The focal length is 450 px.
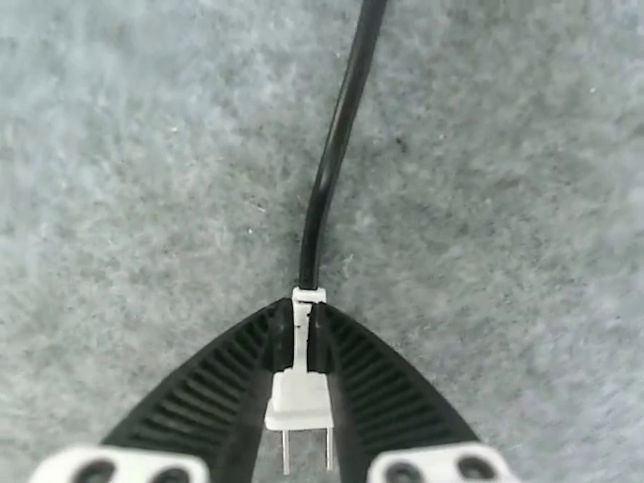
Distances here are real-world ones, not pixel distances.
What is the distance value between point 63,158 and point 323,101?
0.069 metres

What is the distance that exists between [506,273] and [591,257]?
2.5 cm

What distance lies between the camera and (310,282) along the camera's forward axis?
0.127 metres

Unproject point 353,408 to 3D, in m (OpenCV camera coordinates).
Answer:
(0.004, 0.033, 0.090)

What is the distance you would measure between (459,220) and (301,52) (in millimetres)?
62

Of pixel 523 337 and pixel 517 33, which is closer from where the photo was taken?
pixel 517 33

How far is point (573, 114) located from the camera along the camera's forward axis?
0.407ft

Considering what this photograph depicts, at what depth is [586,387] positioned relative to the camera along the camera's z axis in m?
0.144

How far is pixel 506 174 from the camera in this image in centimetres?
12.7

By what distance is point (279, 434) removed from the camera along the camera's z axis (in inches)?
5.55

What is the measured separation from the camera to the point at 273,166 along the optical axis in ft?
0.399

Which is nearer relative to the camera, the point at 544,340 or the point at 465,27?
the point at 465,27

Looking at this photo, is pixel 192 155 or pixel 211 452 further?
pixel 192 155

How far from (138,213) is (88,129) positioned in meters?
0.024

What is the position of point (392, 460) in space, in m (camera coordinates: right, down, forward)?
(0.010, 0.035, 0.074)

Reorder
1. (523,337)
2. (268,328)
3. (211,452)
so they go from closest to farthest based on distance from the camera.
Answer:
1. (211,452)
2. (268,328)
3. (523,337)

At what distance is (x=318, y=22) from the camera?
11.4 cm

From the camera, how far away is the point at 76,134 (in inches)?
4.59

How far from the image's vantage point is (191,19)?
0.367 ft

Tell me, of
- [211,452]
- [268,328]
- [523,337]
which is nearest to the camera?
[211,452]

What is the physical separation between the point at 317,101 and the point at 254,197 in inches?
1.20

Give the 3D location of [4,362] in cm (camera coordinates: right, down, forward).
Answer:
(-9.4, 3.5, 13.0)
